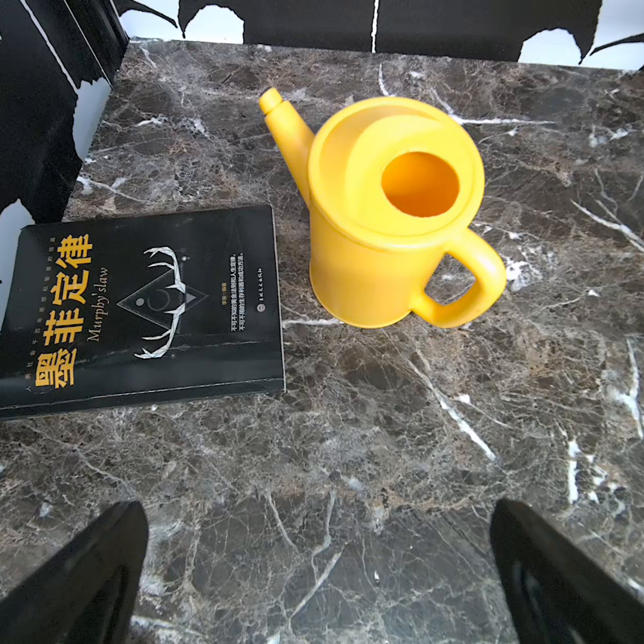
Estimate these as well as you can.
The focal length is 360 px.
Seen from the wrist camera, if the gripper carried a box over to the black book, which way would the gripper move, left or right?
Left
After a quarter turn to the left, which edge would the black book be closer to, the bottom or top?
Bottom
